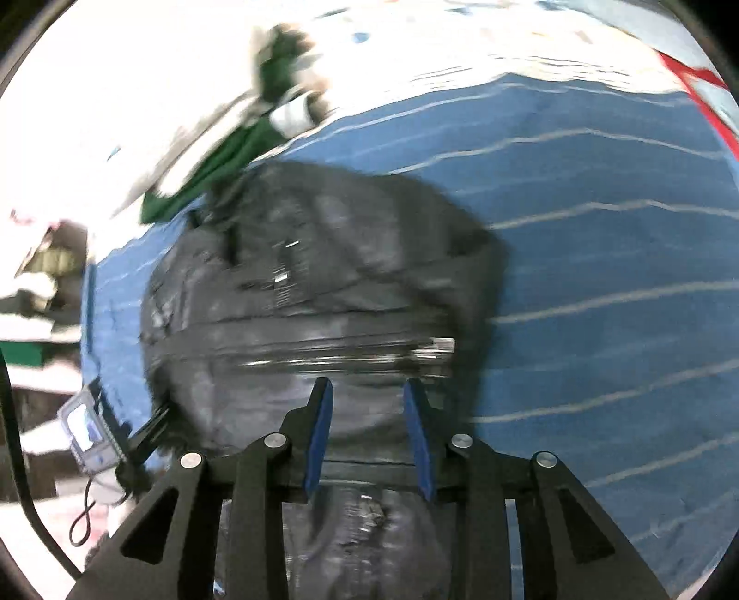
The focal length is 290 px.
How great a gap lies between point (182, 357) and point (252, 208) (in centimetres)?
15.9

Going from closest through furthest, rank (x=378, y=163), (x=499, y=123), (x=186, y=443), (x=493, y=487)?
(x=493, y=487) < (x=499, y=123) < (x=378, y=163) < (x=186, y=443)

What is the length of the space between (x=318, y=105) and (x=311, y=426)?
0.261 m

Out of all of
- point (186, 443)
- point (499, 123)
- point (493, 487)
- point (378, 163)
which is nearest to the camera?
point (493, 487)

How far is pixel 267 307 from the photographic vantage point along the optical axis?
0.200 metres

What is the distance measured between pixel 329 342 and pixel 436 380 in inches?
2.66

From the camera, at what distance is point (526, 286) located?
16.1 centimetres

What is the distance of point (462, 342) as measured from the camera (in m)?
0.156

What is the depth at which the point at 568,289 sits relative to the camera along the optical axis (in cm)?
14.9

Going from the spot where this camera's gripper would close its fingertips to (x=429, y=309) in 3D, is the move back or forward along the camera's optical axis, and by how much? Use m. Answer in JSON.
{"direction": "forward", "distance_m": 0.028}

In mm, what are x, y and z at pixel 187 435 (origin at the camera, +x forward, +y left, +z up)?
(241, 194, -133)

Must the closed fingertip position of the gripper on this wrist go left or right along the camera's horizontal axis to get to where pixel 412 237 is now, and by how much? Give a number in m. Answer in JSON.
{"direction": "right", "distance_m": 0.027}

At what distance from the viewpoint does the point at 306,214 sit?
0.204m

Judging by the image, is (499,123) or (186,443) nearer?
(499,123)

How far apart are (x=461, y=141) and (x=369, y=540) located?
0.956 ft

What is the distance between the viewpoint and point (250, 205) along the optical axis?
0.747ft

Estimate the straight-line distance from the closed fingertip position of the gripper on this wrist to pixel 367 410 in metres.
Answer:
0.043

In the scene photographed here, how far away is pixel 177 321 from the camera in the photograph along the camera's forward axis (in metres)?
0.247

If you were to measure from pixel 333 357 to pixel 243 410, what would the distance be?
10.2 cm

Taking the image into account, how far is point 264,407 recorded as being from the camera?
199mm

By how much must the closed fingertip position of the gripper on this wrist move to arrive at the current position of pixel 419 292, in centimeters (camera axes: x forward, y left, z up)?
(3.4, -2.9, 4.8)

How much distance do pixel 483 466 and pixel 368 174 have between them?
0.195 meters

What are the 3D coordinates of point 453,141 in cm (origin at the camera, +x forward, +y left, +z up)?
(16.5, -6.0, 11.9)

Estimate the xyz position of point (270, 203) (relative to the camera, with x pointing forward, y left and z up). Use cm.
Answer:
(21.9, 8.2, 9.2)

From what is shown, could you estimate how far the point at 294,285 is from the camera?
19.5 cm

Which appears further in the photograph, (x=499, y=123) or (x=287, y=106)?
(x=287, y=106)
